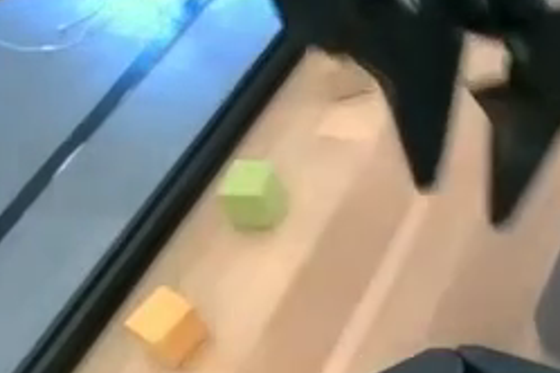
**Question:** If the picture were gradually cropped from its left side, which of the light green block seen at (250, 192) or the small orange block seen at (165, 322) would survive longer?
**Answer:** The light green block.

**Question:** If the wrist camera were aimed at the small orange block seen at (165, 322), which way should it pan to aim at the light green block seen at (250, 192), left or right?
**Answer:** Right.

